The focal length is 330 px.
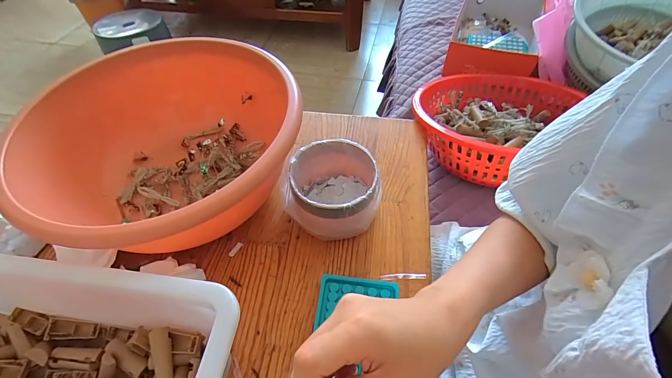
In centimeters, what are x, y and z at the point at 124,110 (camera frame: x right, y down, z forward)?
(-32.2, -11.9, 49.1)

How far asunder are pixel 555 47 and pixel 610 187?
0.605 metres

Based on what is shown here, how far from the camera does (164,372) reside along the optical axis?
0.306m

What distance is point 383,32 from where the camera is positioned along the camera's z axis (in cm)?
182.7

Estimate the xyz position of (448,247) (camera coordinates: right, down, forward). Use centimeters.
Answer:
(16.0, 8.4, 47.0)

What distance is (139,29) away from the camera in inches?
53.04

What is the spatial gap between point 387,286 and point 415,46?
0.765 m

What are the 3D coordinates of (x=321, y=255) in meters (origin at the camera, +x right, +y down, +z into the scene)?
(-0.020, 0.090, 0.441)

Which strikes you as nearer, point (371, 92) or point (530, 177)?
point (530, 177)

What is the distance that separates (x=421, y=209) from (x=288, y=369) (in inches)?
10.88

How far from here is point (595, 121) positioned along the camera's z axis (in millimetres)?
233

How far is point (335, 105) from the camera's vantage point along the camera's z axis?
5.049ft

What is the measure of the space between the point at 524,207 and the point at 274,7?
5.575 feet

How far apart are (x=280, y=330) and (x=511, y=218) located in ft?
0.919

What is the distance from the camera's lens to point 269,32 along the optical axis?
1.859 metres

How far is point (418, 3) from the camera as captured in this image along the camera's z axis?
111.5 centimetres

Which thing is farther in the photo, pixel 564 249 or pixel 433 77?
pixel 433 77

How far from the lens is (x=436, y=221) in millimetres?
597

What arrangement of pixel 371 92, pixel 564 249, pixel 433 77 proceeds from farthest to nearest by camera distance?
1. pixel 371 92
2. pixel 433 77
3. pixel 564 249

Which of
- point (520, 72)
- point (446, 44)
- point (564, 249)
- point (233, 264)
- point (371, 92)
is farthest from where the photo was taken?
point (371, 92)

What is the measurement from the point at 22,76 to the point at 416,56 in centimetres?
186.1

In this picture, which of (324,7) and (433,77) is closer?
(433,77)

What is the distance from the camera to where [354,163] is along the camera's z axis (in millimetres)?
480
